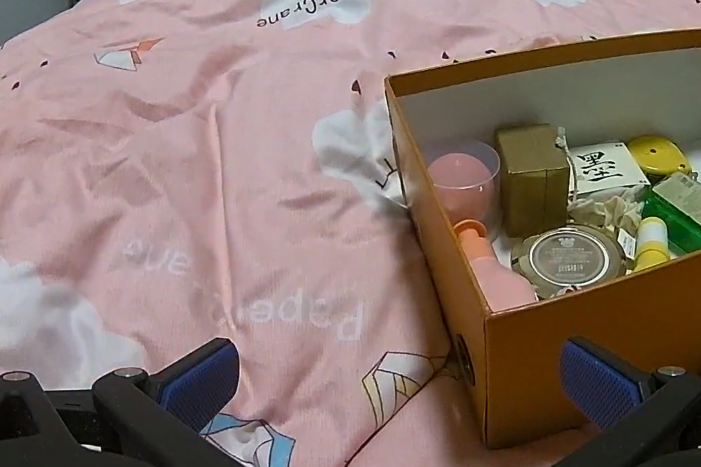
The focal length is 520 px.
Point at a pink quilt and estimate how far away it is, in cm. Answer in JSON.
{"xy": [155, 146], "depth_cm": 34.6}
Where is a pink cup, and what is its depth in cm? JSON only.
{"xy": [464, 178], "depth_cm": 35.0}
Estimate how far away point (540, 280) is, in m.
0.297
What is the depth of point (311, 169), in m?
0.366
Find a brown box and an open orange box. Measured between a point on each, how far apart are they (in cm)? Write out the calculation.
Brown box: at (532, 180), depth ≈ 33.6 cm
Open orange box: at (639, 346), depth ≈ 20.3 cm
Difference across the image ≈ 8.3 cm
Depth difference = 33.6 - 20.3 = 13.3 cm
Straight-line distance = √(difference across the image² + depth difference²) = √(8.3² + 13.3²) = 15.7 cm
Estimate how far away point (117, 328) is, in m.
0.250
